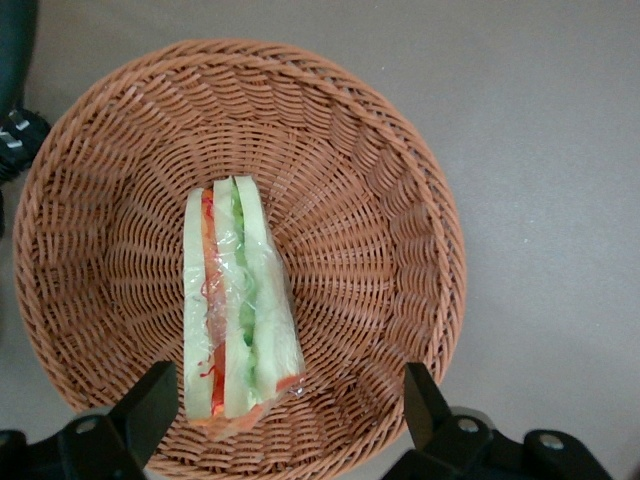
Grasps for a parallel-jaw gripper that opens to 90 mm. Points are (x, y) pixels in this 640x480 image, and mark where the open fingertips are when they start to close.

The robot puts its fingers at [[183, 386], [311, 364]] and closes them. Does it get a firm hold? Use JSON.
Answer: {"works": true}

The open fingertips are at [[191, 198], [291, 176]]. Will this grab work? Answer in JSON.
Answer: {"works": false, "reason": "off_balance"}

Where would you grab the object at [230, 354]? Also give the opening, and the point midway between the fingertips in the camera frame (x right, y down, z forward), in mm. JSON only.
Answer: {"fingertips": [[182, 376], [302, 340]], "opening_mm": 68, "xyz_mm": [-42, 58, 196]}

